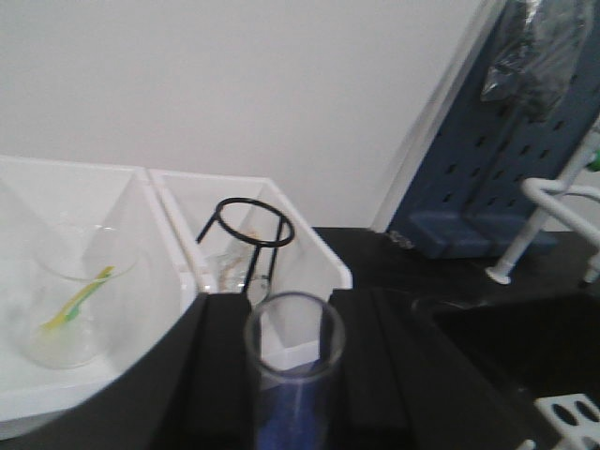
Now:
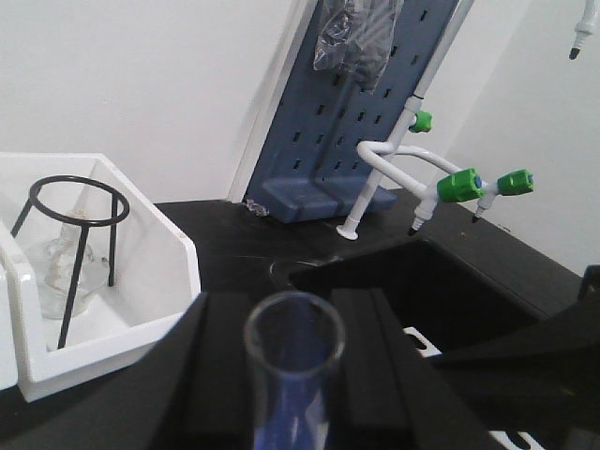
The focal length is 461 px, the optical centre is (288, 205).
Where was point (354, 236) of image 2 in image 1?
[506, 281]
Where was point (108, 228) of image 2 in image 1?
[272, 248]
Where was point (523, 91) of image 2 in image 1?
out of view
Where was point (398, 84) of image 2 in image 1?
[573, 117]
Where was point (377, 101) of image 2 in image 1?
[546, 134]
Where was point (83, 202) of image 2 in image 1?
[248, 223]
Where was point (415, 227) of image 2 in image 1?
[588, 279]
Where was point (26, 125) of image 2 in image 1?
[207, 147]
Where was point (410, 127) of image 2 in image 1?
[587, 166]
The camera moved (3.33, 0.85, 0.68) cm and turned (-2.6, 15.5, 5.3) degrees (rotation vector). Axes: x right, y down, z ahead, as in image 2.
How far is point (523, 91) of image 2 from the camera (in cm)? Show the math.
Match in image 1: out of view, so can't triangulate
Depth by eye ≈ 124.9 cm
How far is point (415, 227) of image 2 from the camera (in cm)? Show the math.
Match in image 1: (588, 279)
Lens distortion: small
With the camera's turn undone = (588, 279) rotated by (2.6, -15.5, -5.3) degrees = (437, 231)
Shift in x = 437 - 415 = 22 px
Pixels from centre = 437 - 288 = 149 px
Depth = (focal length · move right - pixels from centre · move ahead) / shift = (461 · 3.33 - 149 · 0.68) / 22 = (1535.13 - 101.32) / 22 = 1433.81 / 22 = 65.2 cm
